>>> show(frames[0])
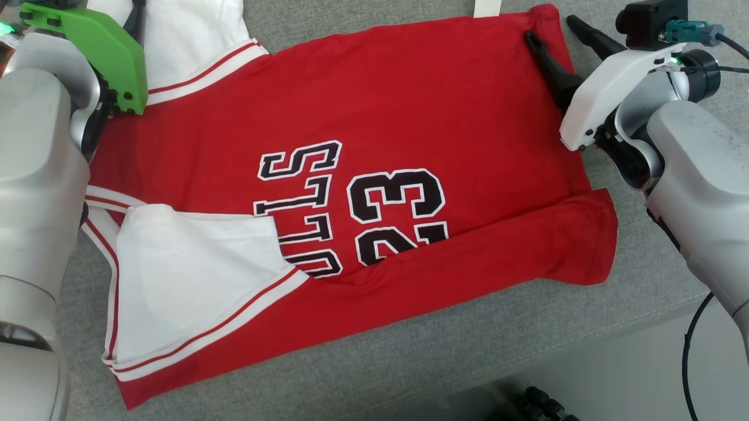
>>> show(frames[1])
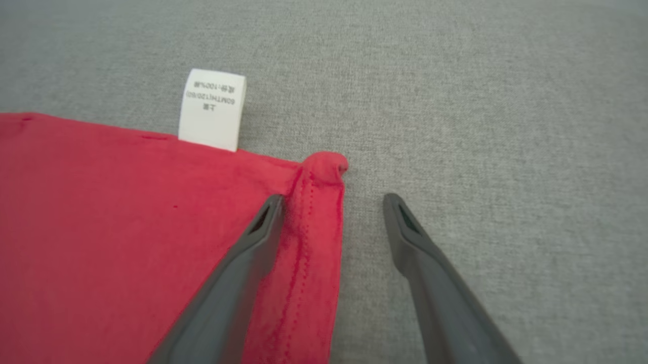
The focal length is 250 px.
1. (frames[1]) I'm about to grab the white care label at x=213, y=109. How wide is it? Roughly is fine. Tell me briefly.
3 centimetres wide.
